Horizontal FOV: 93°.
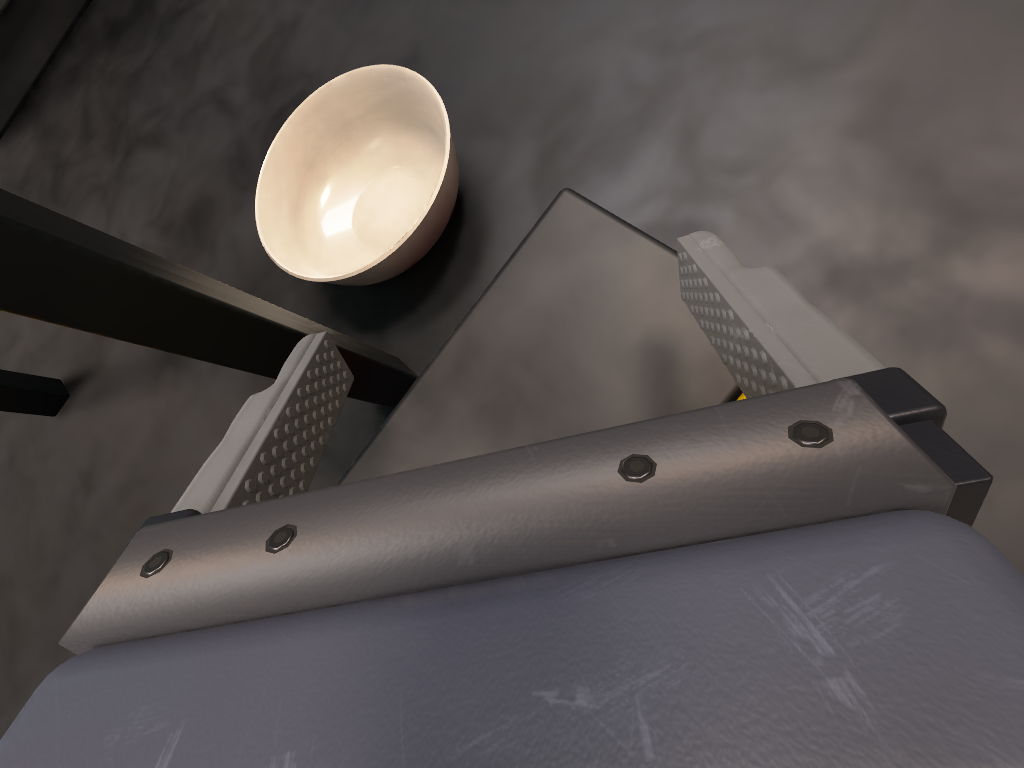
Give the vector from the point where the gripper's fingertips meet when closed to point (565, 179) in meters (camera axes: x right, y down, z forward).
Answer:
(0.034, -0.095, 0.124)

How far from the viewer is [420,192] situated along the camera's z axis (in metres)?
0.305

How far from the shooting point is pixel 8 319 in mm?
461

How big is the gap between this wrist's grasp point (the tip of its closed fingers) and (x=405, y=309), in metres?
0.161

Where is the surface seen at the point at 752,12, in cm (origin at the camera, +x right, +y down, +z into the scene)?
(12.8, -19.7, 25.8)

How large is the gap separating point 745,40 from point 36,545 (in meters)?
0.599

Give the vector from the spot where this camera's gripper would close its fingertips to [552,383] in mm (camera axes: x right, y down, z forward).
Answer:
(20, 22, 41)

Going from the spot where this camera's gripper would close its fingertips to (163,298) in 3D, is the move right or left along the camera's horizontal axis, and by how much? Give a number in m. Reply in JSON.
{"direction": "left", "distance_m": 0.105}

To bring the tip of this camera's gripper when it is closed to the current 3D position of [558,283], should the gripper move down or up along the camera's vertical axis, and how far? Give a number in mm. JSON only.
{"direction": "up", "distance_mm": 19}

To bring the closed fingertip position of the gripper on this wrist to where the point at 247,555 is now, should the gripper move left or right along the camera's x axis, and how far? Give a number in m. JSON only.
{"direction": "left", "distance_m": 0.034}

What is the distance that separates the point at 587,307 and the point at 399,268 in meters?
0.124

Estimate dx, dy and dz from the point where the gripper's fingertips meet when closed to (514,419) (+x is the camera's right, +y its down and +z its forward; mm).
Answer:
(5, 37, 44)

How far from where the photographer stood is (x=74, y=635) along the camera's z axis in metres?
0.065

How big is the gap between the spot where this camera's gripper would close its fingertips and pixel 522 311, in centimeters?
5.2

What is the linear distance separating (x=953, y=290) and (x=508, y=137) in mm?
238

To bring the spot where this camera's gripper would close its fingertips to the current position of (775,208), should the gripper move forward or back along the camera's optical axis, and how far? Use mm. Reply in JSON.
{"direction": "forward", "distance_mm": 81}

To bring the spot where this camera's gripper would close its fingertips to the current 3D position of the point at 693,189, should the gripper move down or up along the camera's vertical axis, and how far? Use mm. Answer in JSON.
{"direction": "up", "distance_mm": 78}

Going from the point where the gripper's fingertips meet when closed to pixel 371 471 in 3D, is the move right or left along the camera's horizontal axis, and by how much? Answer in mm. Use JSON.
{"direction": "left", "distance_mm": 59}

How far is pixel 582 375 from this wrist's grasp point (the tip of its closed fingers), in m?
0.052

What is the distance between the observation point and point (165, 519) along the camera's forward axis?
3.75 inches
